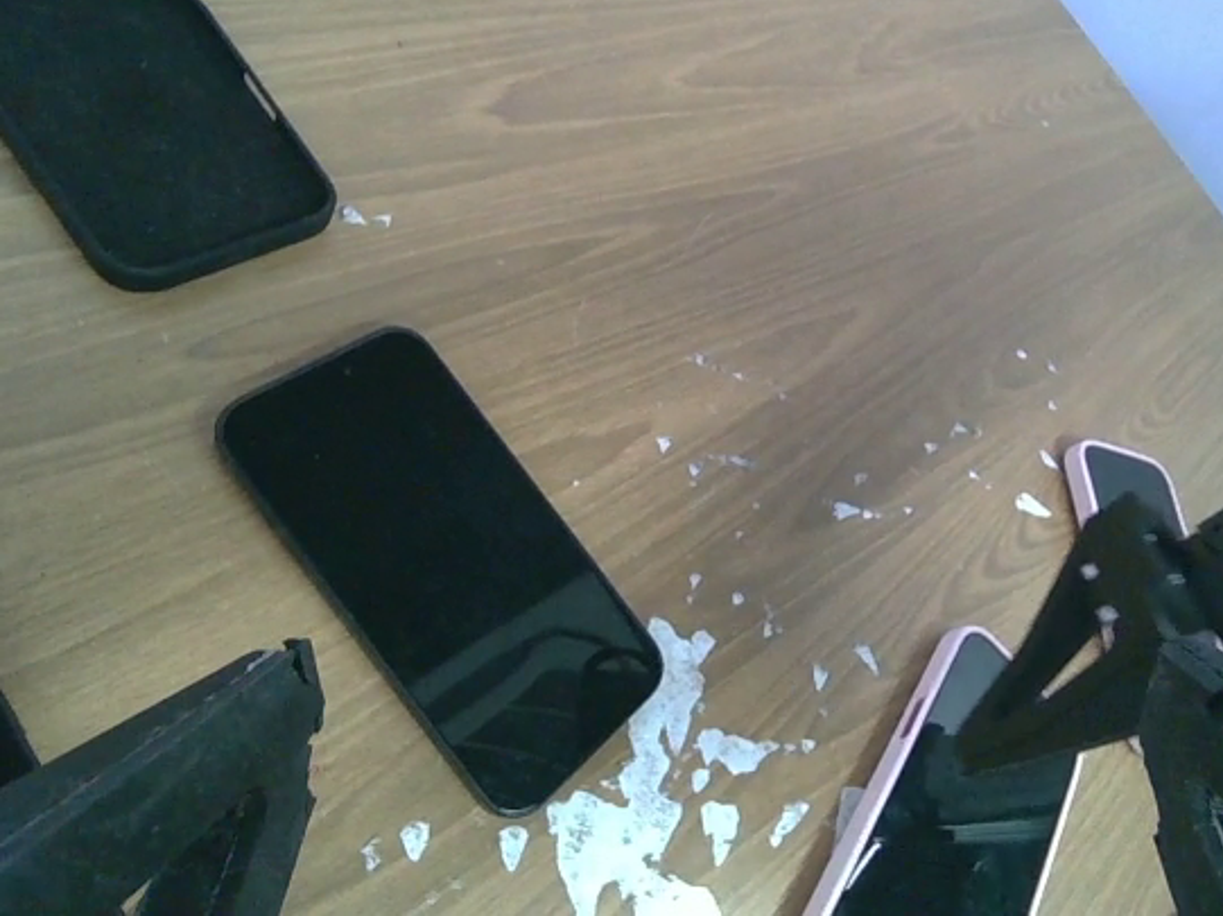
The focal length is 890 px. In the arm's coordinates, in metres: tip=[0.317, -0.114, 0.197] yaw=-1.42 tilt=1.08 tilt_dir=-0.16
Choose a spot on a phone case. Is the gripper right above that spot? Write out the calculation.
Phone case: pixel (168, 163)
Going straight down, the gripper lands at: (387, 837)
Offset right in the picture ~ -0.105 m
Offset up in the picture ~ 0.188 m
Picture right, in the arm's axes = (cos(yaw), sin(yaw)) = (cos(-1.42), sin(-1.42)) = (0.150, -0.989)
Picture up, in the arm's axes = (-sin(yaw), cos(yaw)) = (0.989, 0.150)
Move = offset right * picture right + offset up * picture up = -0.105 * (0.150, -0.989) + 0.188 * (0.989, 0.150) = (0.170, 0.132) m
Goal = tip + move = (0.317, -0.114) + (0.170, 0.132) = (0.487, 0.018) m
Length of the move = sqrt(0.170**2 + 0.132**2) = 0.215 m
Lined up (within 0.02 m)? 0.215 >= 0.02, so no
